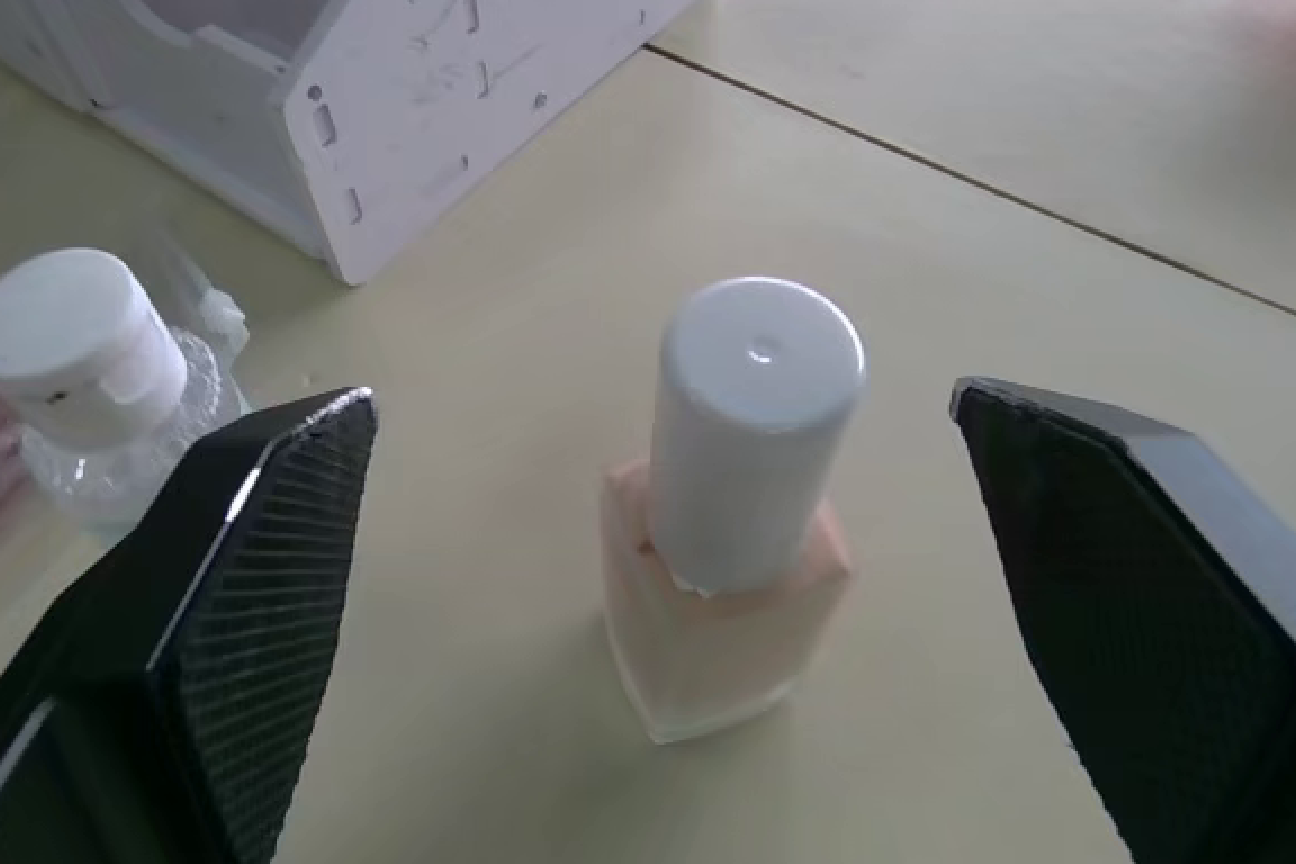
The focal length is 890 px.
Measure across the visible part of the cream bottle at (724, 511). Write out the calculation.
True span ≈ 3.6 cm
Edge pixels: (605, 503), (836, 520)
Span in pixels = √((836 - 605)² + (520 - 503)²) = 232 px
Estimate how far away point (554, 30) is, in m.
0.268
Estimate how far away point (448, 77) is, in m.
0.239
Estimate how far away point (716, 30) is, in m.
0.322
